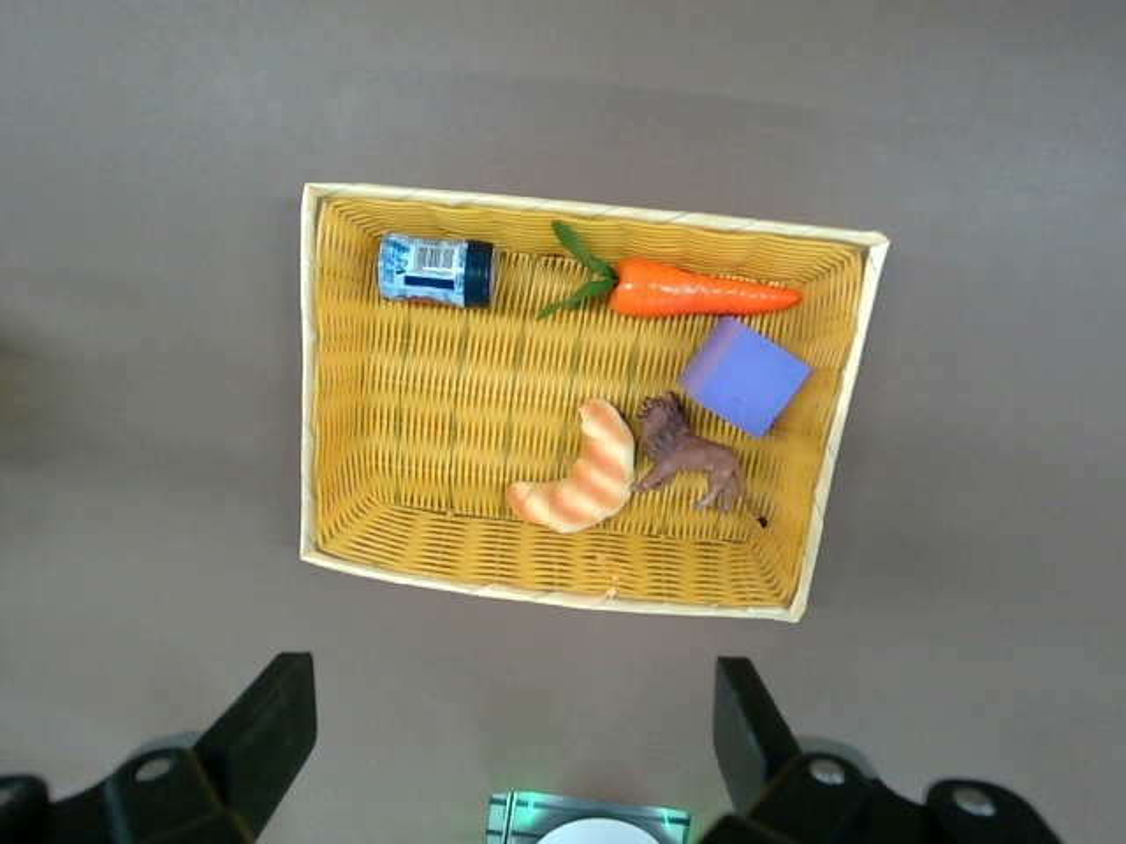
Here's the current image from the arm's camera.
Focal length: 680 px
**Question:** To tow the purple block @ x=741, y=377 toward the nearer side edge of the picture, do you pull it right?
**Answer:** yes

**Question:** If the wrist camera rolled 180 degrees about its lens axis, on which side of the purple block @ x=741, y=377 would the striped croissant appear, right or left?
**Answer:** right

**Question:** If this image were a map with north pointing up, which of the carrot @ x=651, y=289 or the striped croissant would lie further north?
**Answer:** the carrot

